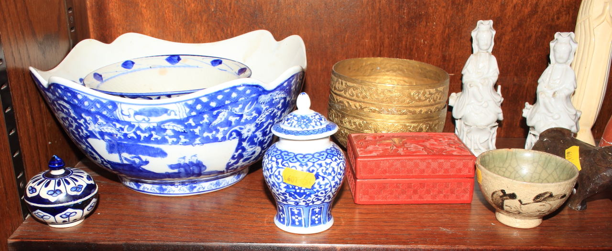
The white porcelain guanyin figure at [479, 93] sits 79.4 centimeters from the camera.
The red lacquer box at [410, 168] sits 70.5 centimeters from the camera.
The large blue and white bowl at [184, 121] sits 64.8 centimeters from the camera.
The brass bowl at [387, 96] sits 75.5 centimeters from the camera.
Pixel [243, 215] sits 69.4 centimeters from the camera.
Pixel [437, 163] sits 70.4 centimeters from the camera.
